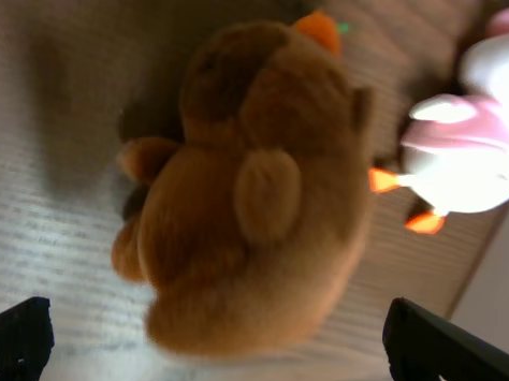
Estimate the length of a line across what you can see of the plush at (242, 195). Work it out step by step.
Actual span ≈ 10.7 cm
Endpoints: (242, 25), (242, 355)
Apparent span = 355 − 25 = 330 px
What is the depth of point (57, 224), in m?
0.161
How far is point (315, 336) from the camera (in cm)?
22.1
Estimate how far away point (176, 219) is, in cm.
11.0
